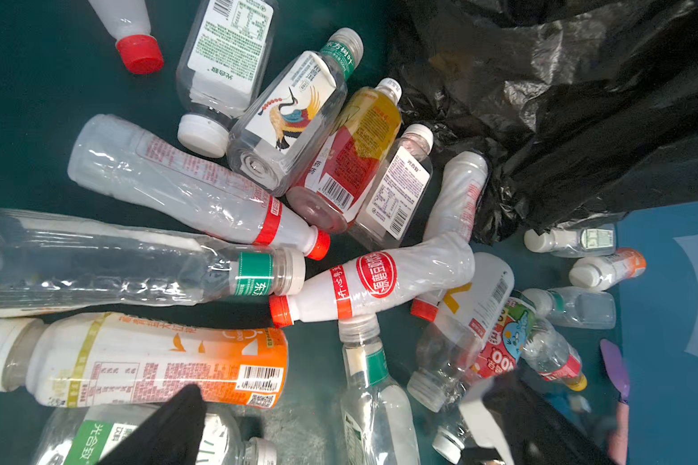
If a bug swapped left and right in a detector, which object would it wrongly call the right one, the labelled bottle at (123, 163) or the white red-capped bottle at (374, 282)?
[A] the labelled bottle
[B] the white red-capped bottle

A

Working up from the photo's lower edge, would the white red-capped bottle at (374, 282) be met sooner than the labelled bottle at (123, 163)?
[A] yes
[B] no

A

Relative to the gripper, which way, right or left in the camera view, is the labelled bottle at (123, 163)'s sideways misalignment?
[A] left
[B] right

A

